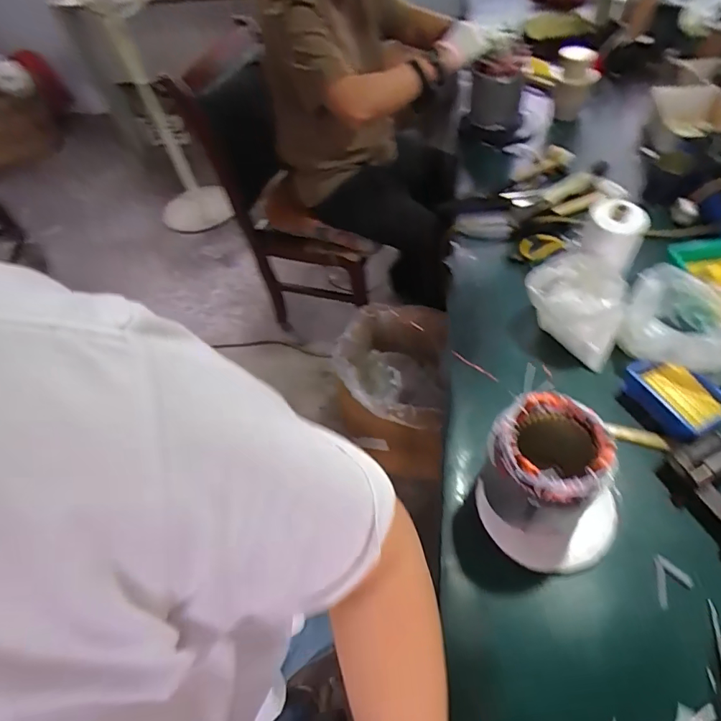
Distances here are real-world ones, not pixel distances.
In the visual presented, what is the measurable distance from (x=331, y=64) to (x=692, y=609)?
1.297 metres

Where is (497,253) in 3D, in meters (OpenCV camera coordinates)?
(0.316, -0.242, 1.059)

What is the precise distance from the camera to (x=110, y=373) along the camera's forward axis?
0.145 metres

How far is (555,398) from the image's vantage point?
1.934 ft

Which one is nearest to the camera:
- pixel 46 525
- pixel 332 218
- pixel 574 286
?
pixel 46 525

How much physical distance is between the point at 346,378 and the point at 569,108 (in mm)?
984

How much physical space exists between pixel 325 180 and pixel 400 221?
263 millimetres

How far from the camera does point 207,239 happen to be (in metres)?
2.690

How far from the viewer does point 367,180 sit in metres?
1.493

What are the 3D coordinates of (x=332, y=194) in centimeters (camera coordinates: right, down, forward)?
(-7.9, -51.8, 154.2)

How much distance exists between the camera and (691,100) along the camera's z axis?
121.8 cm

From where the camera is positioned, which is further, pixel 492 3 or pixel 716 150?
pixel 492 3

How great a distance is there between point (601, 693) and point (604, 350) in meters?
0.545

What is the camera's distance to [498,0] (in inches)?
83.78

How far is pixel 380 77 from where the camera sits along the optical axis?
45.64 inches

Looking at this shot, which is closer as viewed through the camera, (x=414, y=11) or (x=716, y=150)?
(x=716, y=150)

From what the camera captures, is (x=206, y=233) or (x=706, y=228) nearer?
(x=706, y=228)

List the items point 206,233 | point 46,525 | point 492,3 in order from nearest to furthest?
point 46,525, point 492,3, point 206,233

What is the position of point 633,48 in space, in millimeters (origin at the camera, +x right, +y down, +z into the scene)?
(881, -993, 1506)

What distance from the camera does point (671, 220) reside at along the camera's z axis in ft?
3.377

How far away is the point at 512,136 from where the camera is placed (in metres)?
1.306

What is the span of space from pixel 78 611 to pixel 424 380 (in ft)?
4.495

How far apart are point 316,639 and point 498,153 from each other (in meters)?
1.276
